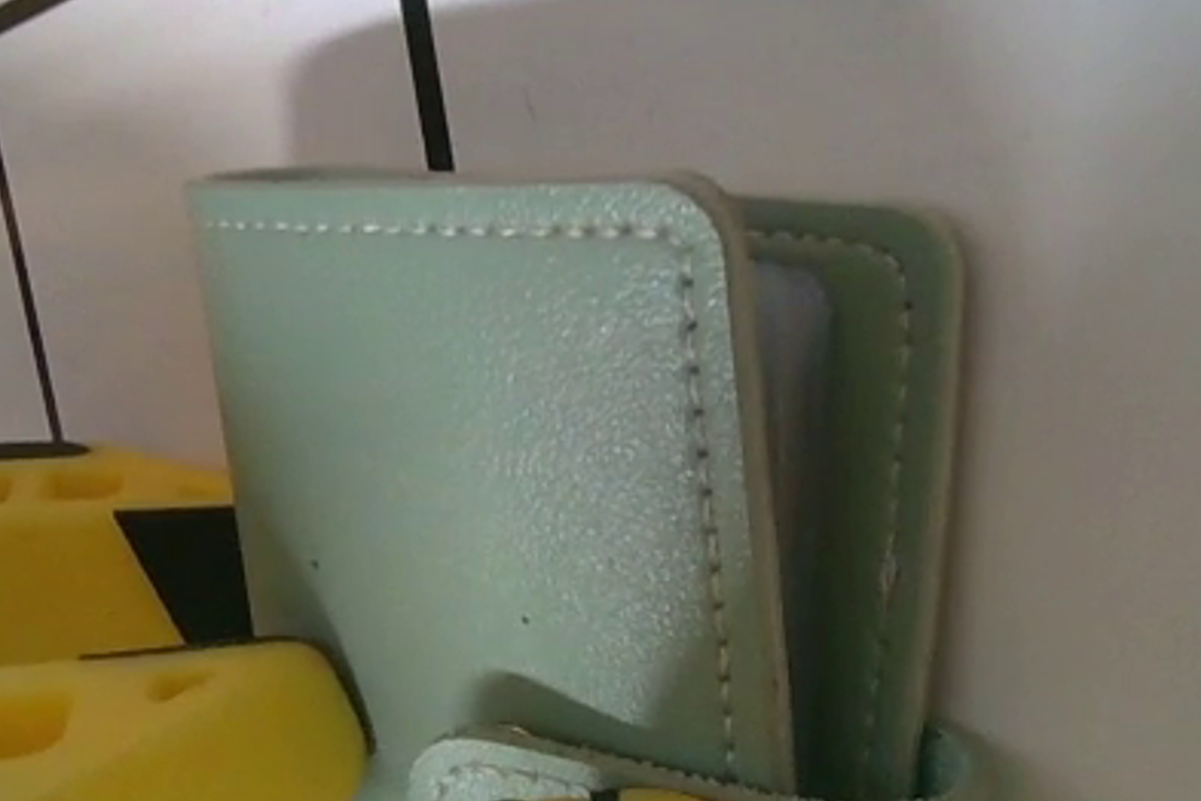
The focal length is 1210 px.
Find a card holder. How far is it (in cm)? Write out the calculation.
Location: (594, 450)
Opposite edges: (569, 185), (645, 782)
Size in the image = sqrt((645 - 569)^2 + (782 - 185)^2) = 602 px
Actual size: about 4.4 cm
Depth = focal length * actual size / size in the image = 1210 * 4.4 / 602 = 8.8 cm
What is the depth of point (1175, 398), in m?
0.081
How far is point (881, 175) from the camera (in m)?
0.091
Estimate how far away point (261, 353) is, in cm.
11.4
